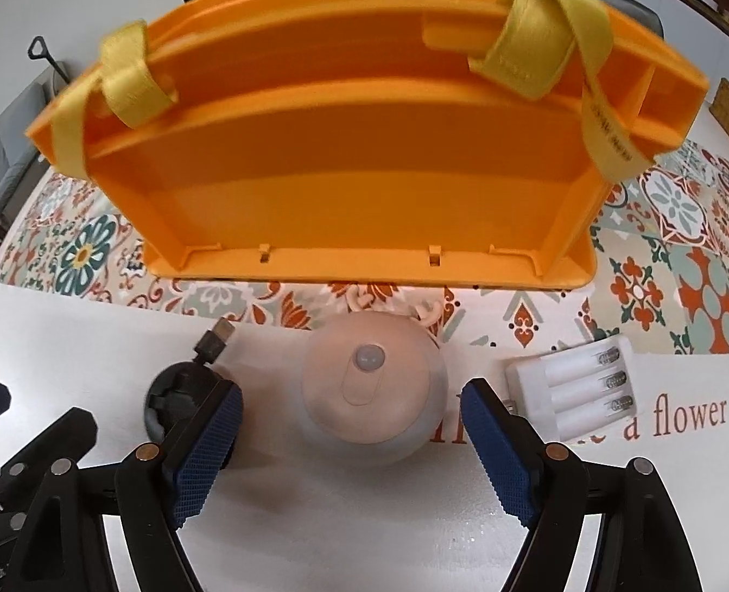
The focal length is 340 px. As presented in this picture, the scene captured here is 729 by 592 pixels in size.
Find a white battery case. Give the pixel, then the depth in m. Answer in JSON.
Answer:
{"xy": [571, 384], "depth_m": 0.143}

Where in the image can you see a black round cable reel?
(181, 396)

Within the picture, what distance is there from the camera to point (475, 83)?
7.9cm

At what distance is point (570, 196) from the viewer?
0.399ft

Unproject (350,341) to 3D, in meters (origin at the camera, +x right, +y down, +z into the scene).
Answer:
(-0.006, 0.019, 0.141)

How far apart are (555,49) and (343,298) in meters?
0.16

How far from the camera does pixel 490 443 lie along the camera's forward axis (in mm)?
87

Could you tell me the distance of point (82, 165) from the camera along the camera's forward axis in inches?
3.88

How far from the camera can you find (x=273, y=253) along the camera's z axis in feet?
0.61

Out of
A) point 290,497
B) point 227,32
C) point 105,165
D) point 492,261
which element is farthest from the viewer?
point 492,261

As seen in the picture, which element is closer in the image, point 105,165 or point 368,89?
point 368,89

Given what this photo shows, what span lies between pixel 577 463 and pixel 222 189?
17.2 centimetres

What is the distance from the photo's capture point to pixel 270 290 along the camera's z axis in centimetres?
19.5

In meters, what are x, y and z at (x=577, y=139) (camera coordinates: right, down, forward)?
(0.076, -0.055, 0.091)

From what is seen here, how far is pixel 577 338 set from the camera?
16.1 centimetres

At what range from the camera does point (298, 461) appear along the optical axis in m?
0.15

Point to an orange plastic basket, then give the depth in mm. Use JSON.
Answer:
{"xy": [362, 182], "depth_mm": 136}

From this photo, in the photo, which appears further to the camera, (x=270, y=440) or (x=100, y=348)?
(x=100, y=348)

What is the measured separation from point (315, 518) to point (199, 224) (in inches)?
6.58

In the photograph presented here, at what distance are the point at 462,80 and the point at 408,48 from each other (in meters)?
0.02

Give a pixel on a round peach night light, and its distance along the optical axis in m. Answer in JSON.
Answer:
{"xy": [374, 393], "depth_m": 0.130}
